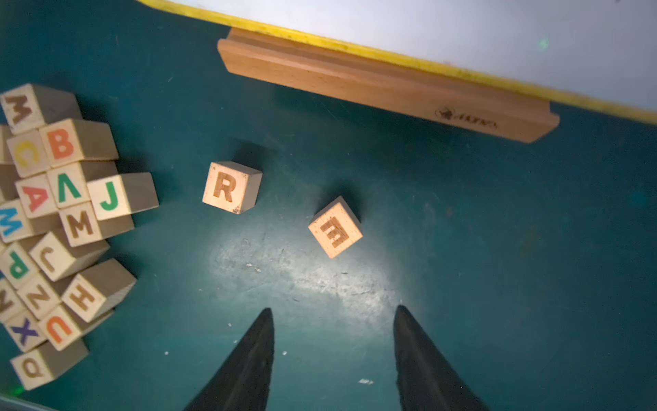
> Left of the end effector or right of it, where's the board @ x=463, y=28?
Hmm, right.
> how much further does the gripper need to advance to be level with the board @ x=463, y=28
Approximately 8.6 centimeters.
